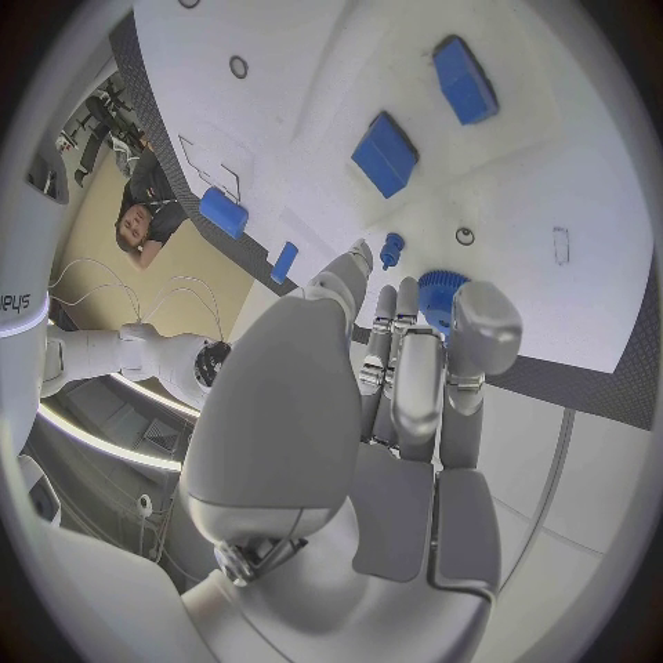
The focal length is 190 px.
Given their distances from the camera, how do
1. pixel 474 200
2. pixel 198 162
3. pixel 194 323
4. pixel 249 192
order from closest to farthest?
1. pixel 474 200
2. pixel 198 162
3. pixel 249 192
4. pixel 194 323

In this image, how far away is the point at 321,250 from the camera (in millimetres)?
179

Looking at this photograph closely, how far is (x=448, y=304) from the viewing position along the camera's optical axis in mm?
120

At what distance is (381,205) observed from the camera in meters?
0.100

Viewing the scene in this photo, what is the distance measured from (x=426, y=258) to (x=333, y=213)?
0.239 feet

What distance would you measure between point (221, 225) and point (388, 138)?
0.717ft

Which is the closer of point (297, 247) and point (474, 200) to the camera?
point (474, 200)

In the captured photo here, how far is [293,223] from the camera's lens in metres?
0.165

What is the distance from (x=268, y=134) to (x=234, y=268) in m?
1.651

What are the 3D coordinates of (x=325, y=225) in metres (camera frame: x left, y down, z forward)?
(0.007, -0.074, 0.151)

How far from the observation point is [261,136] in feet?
0.305

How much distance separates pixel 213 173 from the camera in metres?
0.127

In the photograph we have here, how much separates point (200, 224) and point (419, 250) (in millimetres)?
542

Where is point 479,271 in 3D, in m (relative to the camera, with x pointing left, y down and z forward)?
(-0.092, -0.032, 0.096)

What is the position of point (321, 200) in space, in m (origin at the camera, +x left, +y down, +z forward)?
(0.010, -0.079, 0.126)

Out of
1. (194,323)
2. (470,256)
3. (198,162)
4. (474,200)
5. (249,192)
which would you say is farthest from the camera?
(194,323)

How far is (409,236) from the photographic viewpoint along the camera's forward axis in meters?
0.111

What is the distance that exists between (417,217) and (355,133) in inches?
2.01

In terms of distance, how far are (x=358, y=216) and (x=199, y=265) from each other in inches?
62.11

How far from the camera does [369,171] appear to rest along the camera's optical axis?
0.204 ft

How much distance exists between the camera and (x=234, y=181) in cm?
12.2

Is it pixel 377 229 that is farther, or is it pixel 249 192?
pixel 249 192

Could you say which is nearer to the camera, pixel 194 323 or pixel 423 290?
pixel 423 290
